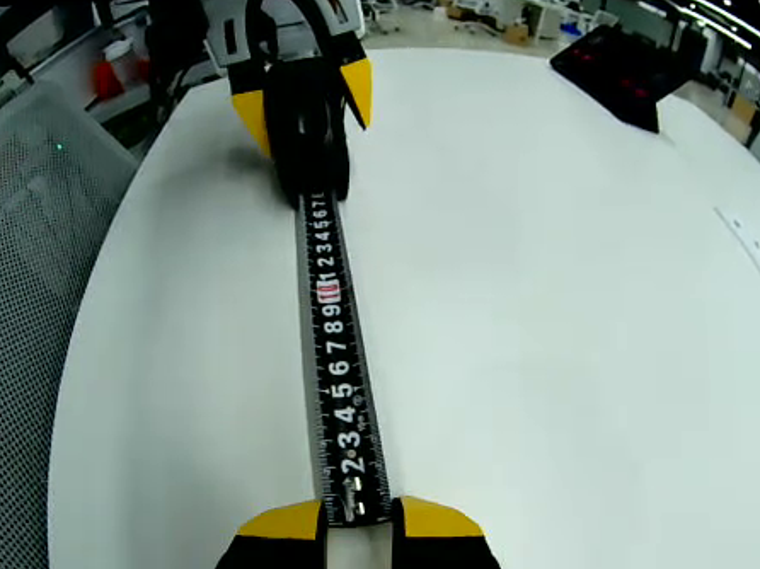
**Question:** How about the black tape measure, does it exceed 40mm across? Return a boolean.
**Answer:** false

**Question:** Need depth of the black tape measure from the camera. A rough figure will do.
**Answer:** 145mm

